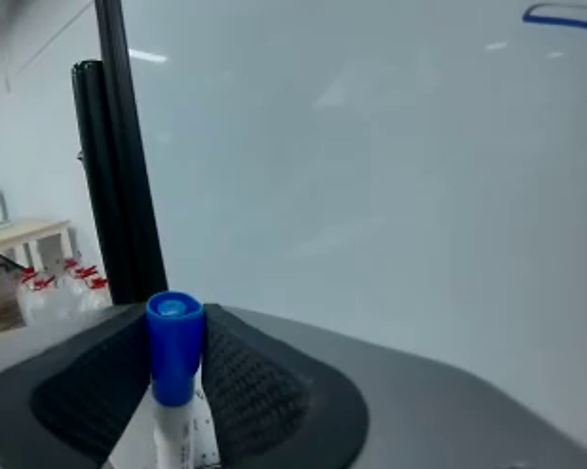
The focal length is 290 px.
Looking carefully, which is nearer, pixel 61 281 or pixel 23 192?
pixel 61 281

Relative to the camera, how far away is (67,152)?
149.4 centimetres

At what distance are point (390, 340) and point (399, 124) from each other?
7.3 cm

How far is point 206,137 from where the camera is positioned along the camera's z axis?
0.106m

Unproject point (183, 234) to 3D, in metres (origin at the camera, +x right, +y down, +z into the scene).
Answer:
(-0.050, 0.001, 0.127)

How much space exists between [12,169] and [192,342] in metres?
3.304

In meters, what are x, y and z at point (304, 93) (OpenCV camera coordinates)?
(0.006, -0.045, 0.089)

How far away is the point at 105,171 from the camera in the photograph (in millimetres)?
122

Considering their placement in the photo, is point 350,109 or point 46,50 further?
point 46,50

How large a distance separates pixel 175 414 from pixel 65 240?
225.1 centimetres

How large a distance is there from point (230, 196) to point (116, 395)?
83 mm

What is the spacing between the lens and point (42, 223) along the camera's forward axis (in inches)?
64.82

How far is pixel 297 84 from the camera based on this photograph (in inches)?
3.50

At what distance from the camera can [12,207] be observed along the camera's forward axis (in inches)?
83.31

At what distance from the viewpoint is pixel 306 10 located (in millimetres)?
78

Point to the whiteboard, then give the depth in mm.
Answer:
(418, 61), 77 mm

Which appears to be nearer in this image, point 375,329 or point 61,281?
point 375,329

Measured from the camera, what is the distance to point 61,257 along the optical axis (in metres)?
1.737
